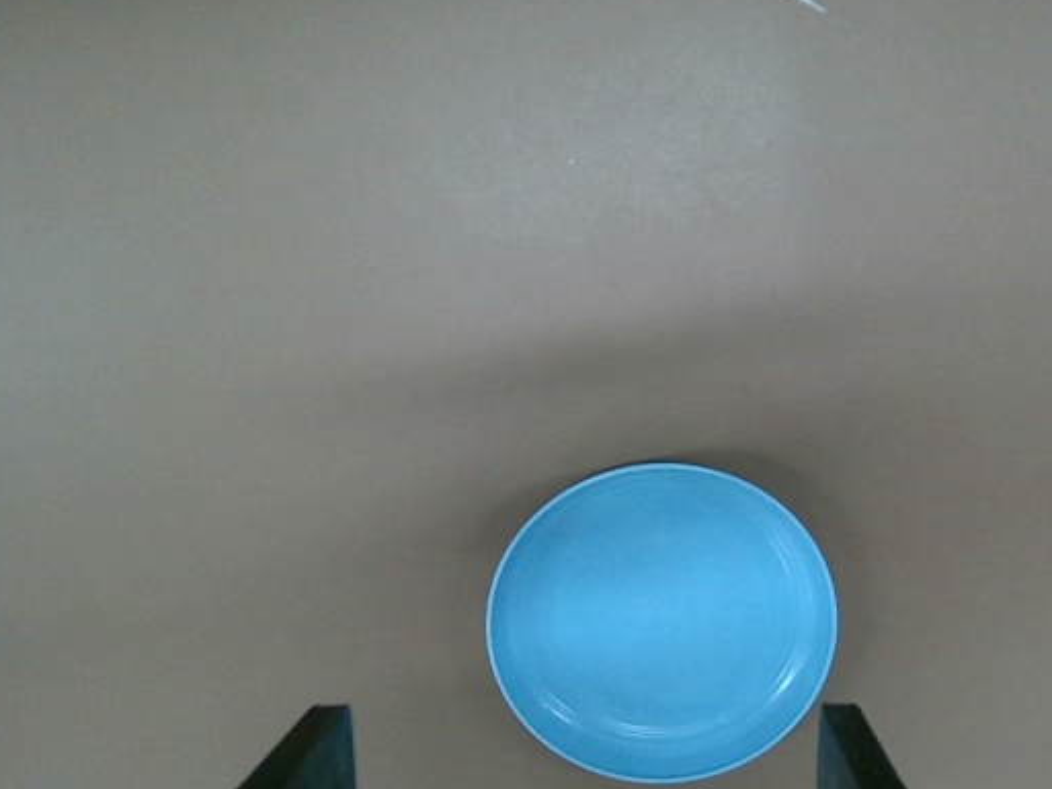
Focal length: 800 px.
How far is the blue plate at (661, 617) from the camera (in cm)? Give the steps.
True size ≈ 19.9 cm
Edges: (487, 623), (835, 623)
Apparent size = 835 − 487 = 348 px
Depth = focal length × true size ÷ apparent size = 800 × 19.9 ÷ 348 = 45.7 cm
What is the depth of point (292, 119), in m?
0.41
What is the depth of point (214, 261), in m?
0.43
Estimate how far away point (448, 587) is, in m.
0.47
